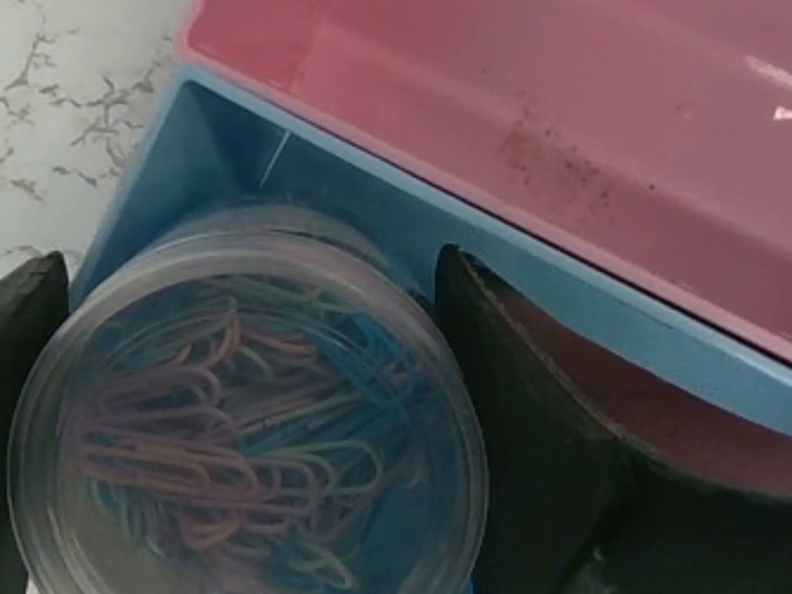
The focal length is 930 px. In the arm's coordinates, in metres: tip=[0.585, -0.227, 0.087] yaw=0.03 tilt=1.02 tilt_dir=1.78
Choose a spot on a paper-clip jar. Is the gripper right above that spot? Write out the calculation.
Paper-clip jar: pixel (249, 488)
Where the gripper would land: (251, 278)
Offset right in the image ≈ 0.008 m
Offset up in the image ≈ -0.026 m
Image right, in the arm's axes = (cos(yaw), sin(yaw)) = (cos(0.03), sin(0.03)) = (1.000, 0.030)
Image up, in the arm's axes = (-sin(yaw), cos(yaw)) = (-0.030, 1.000)
Move = offset right × image right + offset up × image up = 0.008 × (1.000, 0.030) + (-0.026) × (-0.030, 1.000) = (0.009, -0.026) m
New position = tip + move = (0.585, -0.227) + (0.009, -0.026) = (0.594, -0.253) m
Distance to move = √(0.009² + (-0.026)²) = 0.028 m
Lined up (within 0.02 m)? 0.028 ≥ 0.02, so no
